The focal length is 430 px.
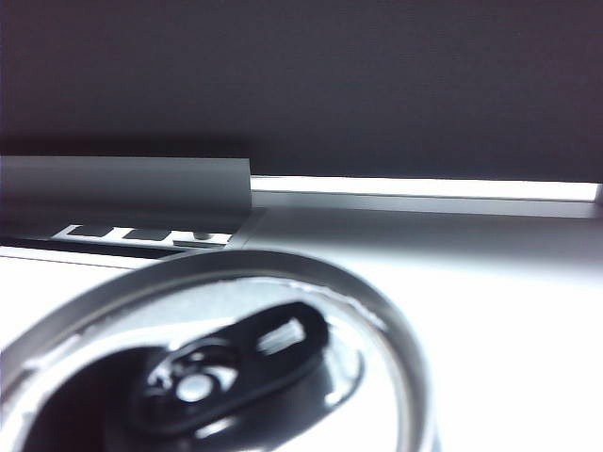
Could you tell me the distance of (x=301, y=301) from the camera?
11.81 inches

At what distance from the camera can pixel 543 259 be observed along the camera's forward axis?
0.313m

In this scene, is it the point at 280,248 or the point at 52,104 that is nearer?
the point at 280,248

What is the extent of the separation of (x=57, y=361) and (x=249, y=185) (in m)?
0.208

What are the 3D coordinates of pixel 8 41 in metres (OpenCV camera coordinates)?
(-0.302, -0.186, 0.433)

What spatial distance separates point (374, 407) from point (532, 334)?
0.336ft

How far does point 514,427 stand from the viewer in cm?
19.8

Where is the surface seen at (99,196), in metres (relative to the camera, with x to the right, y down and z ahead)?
(-0.217, -0.030, 0.451)

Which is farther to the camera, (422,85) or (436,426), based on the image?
(422,85)

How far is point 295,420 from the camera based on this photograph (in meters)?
0.226

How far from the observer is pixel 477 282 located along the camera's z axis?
0.967ft

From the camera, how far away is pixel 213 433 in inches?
8.76

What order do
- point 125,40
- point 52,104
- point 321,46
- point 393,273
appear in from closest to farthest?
point 393,273
point 321,46
point 125,40
point 52,104

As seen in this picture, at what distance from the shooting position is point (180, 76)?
397mm

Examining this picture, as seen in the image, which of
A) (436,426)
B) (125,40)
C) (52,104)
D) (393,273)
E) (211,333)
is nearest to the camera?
(436,426)

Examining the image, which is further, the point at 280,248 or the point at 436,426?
the point at 280,248

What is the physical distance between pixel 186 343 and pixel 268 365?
5.7 cm

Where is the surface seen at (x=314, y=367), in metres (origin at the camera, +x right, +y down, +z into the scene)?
(0.004, 0.084, 0.252)

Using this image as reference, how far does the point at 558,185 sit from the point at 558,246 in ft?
0.231

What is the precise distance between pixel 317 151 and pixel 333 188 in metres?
0.051

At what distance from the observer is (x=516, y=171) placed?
0.358m

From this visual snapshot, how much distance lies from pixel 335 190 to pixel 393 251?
0.380 feet

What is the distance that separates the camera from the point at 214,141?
0.420 m
